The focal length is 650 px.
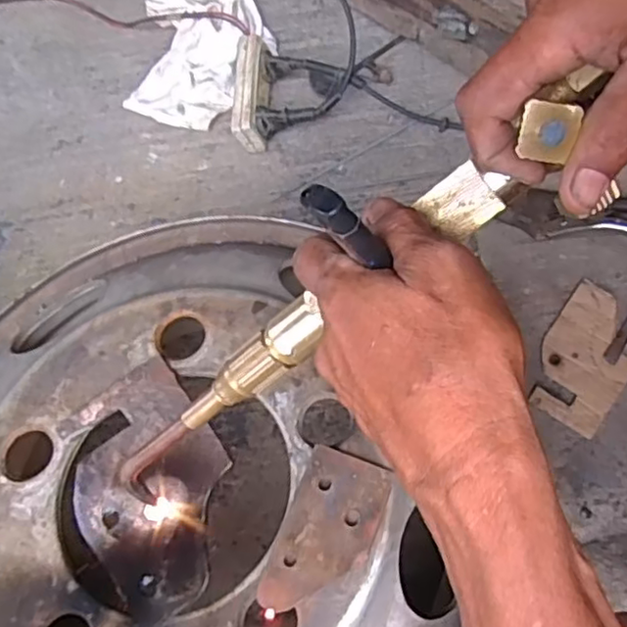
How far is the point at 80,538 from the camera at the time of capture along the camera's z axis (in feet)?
1.412

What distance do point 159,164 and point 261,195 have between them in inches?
5.22

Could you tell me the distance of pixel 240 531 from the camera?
62.6 cm

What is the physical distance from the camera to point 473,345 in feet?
0.696

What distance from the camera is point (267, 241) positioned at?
540 millimetres

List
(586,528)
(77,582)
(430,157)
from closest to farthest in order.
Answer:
(77,582) → (586,528) → (430,157)

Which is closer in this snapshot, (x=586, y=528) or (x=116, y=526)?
(x=116, y=526)

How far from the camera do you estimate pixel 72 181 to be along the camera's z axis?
815 mm

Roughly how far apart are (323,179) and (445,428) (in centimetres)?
57.6

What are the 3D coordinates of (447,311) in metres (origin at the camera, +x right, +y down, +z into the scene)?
(0.049, -0.001, 0.221)

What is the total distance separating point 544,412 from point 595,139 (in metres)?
0.430

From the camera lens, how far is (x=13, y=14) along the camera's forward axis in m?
0.932

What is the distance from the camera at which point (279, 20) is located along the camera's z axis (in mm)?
864

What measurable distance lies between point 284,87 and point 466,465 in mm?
696

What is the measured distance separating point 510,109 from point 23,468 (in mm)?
386

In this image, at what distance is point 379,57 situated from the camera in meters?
0.807

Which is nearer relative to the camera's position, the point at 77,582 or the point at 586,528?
the point at 77,582

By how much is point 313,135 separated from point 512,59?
566 millimetres

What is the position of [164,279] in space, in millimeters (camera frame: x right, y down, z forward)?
(-105, -26, 506)

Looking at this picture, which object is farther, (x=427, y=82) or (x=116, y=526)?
(x=427, y=82)

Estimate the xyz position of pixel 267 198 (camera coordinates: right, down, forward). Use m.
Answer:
(-0.044, -0.133, 0.757)

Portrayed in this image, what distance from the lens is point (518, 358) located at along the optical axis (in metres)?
0.212

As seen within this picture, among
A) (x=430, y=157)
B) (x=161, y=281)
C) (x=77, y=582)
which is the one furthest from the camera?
(x=430, y=157)
